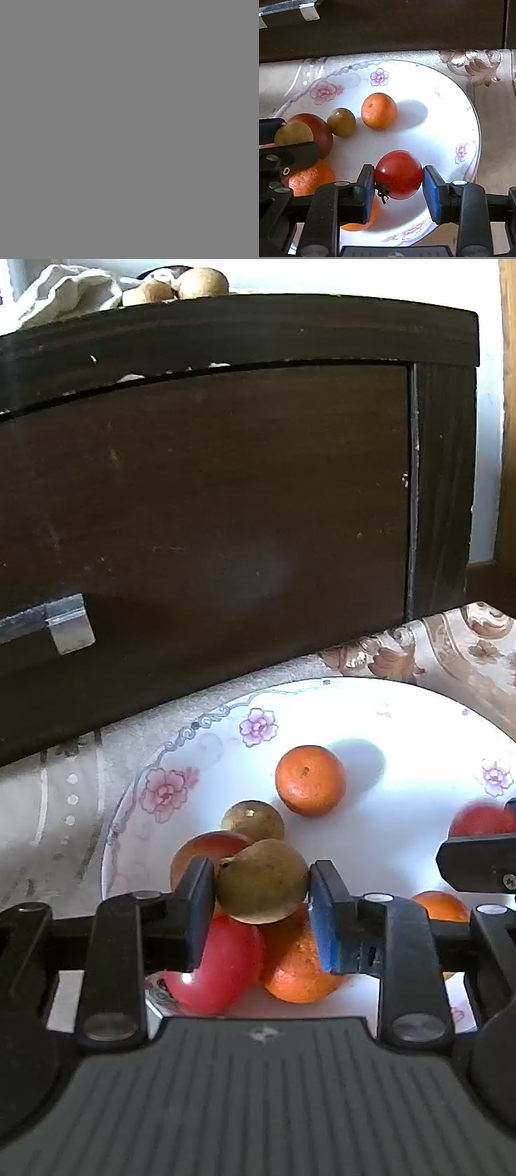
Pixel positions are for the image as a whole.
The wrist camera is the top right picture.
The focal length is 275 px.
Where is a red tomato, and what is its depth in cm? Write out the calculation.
Position in the image: (399, 174)
Edge pixels: (392, 151), (403, 199)
Size in pixels = sqrt((403 - 392)^2 + (199 - 151)^2) = 49 px
Real size ≈ 2.6 cm
Depth = focal length * real size / size in pixels = 275 * 2.6 / 49 = 14.6 cm
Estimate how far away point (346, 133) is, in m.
0.234
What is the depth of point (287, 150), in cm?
15.2
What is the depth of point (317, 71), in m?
0.306
